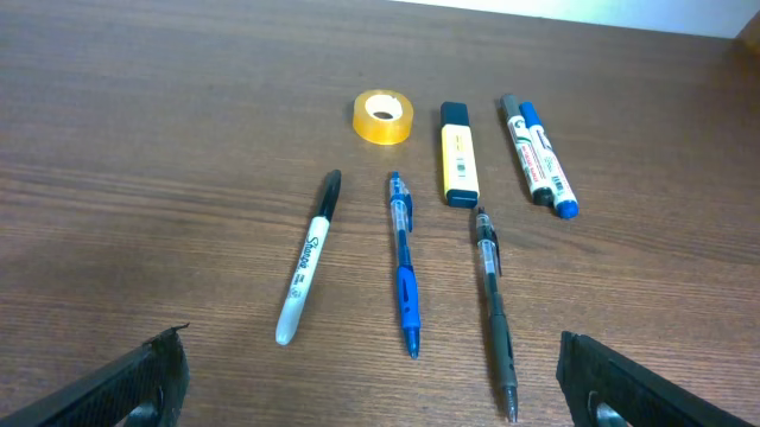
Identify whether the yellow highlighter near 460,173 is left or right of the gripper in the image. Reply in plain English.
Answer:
The yellow highlighter near 460,173 lies to the gripper's right.
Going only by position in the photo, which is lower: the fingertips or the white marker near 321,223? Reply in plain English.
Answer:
In the photo, the fingertips appear lower than the white marker near 321,223.
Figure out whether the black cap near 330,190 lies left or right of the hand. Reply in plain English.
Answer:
The black cap near 330,190 is positioned to the gripper's left.
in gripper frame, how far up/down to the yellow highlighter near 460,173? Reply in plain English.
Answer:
In the gripper frame, the vertical correction needed to align with the yellow highlighter near 460,173 is 2.6 cm down.
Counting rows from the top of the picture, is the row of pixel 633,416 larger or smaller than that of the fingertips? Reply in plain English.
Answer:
The row number is larger for pixel 633,416.
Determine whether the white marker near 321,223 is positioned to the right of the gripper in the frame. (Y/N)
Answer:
N.
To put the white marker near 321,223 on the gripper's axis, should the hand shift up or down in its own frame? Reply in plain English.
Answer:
In the end effector's frame, pointing straight at the white marker near 321,223 requires the gripper to move down.
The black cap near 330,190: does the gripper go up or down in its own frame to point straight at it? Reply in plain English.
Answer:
To aim directly at the black cap near 330,190, the end effector must shift, in its own frame, down.
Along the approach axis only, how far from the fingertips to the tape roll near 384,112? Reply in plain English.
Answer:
For the fingertips to be even with the tape roll near 384,112, the arm must advance 28.1 cm.
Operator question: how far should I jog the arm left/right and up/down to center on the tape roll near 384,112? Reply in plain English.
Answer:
In the wrist camera view, aligning the jaws with the tape roll near 384,112 takes a move of 0.5 cm to the right and 0.9 cm up.
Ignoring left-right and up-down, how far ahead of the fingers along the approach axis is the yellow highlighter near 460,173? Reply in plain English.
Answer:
For the fingertips to be even with the yellow highlighter near 460,173, the arm must advance 21.3 cm.
